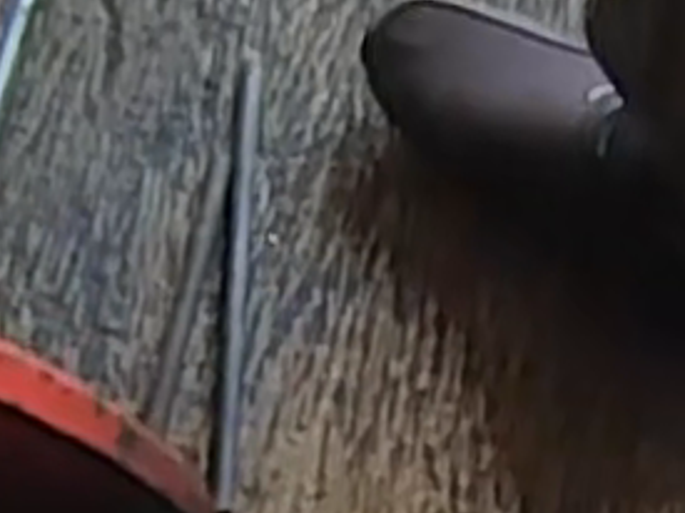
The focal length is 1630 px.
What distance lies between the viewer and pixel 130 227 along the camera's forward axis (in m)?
0.811

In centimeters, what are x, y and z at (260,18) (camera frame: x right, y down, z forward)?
(-4.4, -12.7, 86.9)

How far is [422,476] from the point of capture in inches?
29.48

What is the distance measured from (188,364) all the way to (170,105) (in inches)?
5.81

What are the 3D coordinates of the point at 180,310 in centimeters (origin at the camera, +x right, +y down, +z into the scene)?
(-7.8, 2.6, 79.0)

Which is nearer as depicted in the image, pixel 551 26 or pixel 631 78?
pixel 631 78

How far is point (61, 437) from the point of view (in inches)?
14.20

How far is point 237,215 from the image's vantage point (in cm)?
81.3

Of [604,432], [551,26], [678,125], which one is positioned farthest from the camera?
[551,26]

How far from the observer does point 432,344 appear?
778mm

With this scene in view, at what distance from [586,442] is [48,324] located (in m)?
0.262

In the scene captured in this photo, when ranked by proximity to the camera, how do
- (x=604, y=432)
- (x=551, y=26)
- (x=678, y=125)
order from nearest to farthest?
(x=678, y=125) < (x=604, y=432) < (x=551, y=26)

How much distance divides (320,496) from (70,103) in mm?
253

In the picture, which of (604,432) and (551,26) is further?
(551,26)

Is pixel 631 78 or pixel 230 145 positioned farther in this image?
pixel 230 145

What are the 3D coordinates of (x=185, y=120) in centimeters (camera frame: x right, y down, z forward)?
(-8.0, -7.0, 84.2)

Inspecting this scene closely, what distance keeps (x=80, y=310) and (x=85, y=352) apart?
0.072ft

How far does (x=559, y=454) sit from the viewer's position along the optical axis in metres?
0.753

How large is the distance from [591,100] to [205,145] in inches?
7.97

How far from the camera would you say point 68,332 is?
31.02 inches

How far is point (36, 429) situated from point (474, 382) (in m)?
0.433

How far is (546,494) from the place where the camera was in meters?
0.743

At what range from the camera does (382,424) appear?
759 mm
